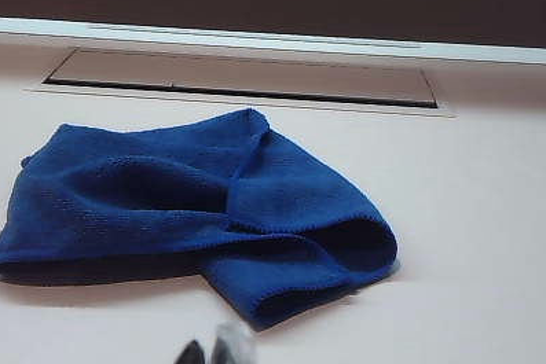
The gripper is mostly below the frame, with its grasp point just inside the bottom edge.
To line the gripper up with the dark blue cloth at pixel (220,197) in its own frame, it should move 25 mm left and 160 mm down.
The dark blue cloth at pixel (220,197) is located 282 mm from the end effector's fingertips.
